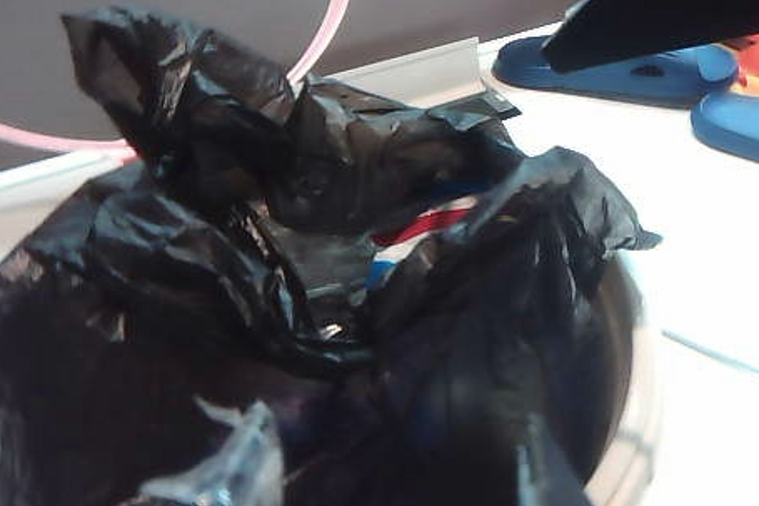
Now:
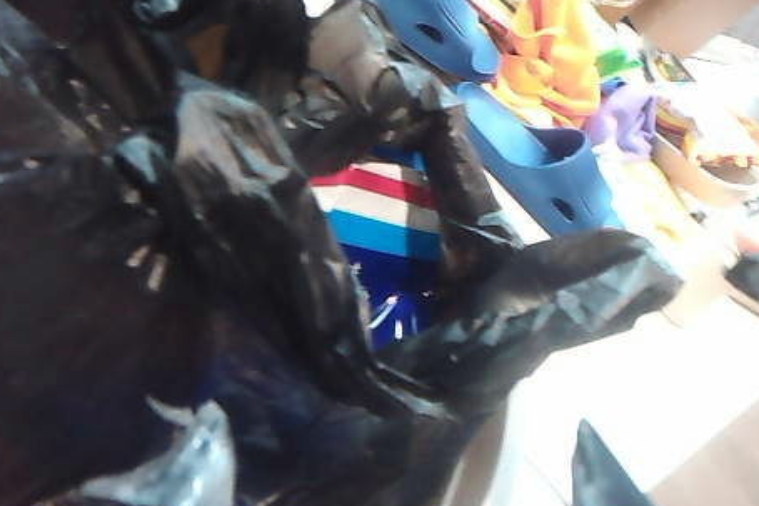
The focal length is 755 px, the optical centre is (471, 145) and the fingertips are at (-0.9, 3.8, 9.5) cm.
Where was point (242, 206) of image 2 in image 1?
[149, 261]
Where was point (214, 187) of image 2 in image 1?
[125, 256]
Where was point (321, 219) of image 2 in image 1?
[229, 250]
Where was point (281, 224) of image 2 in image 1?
[187, 263]
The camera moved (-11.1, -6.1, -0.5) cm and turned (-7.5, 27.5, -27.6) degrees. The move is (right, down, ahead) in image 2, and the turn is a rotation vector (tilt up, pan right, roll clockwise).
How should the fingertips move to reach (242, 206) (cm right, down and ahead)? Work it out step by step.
Same point in image 1: (149, 261)
Lens distortion: small
Corrected for the turn = (149, 261) rotated by (7.5, -27.5, 27.6) degrees = (-435, -158)
Parallax in x = -435 - 242 = -677 px
Pixels from centre = -435 - 471 = -906 px
Depth = (focal length * move right - pixels from centre * move ahead) / parallax = (755 * (-11.1) - (-906) * (-0.5)) / (-677) = (-8380.5 - 453) / (-677) = -8833.5 / (-677) = 13.0 cm
Right of the camera = (x - centre x) * depth / focal length = (242 - 471) * 13.0 / 755 = -3.9 cm
Down from the camera = (y - centre y) * depth / focal length = (206 - 145) * 13.0 / 755 = 1.1 cm
From the fingertips = (right, down, depth) - fingertips = (-3.9, 1.1, 13.0) - (-0.9, 3.8, 9.5) = (-3.0, -2.7, 3.5) cm
If I closed now, would that point be between the fingertips? no
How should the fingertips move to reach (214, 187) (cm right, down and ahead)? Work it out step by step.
Same point in image 1: (125, 256)
Lens distortion: small
Corrected for the turn = (125, 256) rotated by (7.5, -27.5, 27.6) degrees = (-480, -186)
Parallax in x = -480 - 214 = -694 px
Pixels from centre = -480 - 471 = -951 px
Depth = (focal length * move right - pixels from centre * move ahead) / parallax = (755 * (-11.1) - (-951) * (-0.5)) / (-694) = (-8380.5 - 475.5) / (-694) = -8856 / (-694) = 12.8 cm
Right of the camera = (x - centre x) * depth / focal length = (214 - 471) * 12.8 / 755 = -4.4 cm
Down from the camera = (y - centre y) * depth / focal length = (187 - 145) * 12.8 / 755 = 0.7 cm
From the fingertips = (right, down, depth) - fingertips = (-4.4, 0.7, 12.8) - (-0.9, 3.8, 9.5) = (-3.5, -3.1, 3.3) cm
If I closed now, would that point be between the fingertips? no
